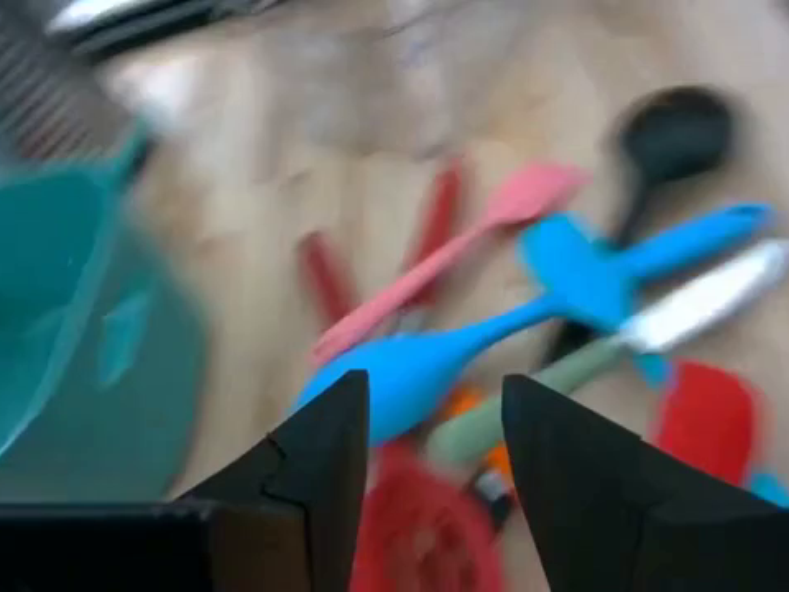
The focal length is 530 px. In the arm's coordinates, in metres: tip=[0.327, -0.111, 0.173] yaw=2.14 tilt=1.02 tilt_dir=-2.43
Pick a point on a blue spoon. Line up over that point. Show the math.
Blue spoon: at (482, 336)
Where the gripper would land: (491, 553)
Gap right in the image: about 0.008 m
Gap up in the image: about 0.102 m
Image right, in the arm's axes = (cos(yaw), sin(yaw)) = (cos(2.14), sin(2.14)) = (-0.539, 0.842)
Image up, in the arm's axes = (-sin(yaw), cos(yaw)) = (-0.842, -0.539)
Move = gap right * image right + gap up * image up = 0.008 * (-0.539, 0.842) + 0.102 * (-0.842, -0.539) = (-0.090, -0.048) m
Target = tip + move = (0.327, -0.111) + (-0.090, -0.048) = (0.237, -0.159) m
Distance to move = sqrt((-0.090)^2 + (-0.048)^2) = 0.102 m
Already lined up (within 0.02 m)? 0.102 >= 0.02, so no
